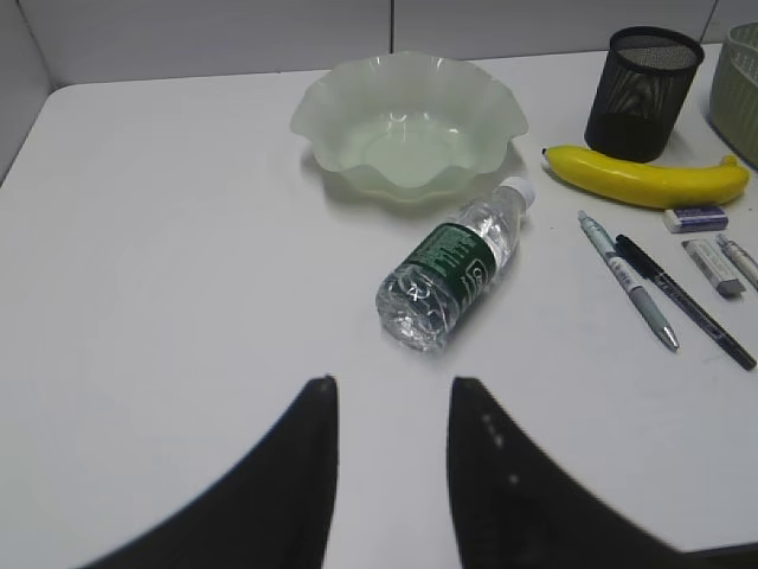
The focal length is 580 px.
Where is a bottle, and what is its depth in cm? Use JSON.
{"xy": [456, 270], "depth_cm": 41.2}
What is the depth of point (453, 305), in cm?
40.7
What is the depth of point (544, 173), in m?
0.56
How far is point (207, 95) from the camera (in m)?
0.67
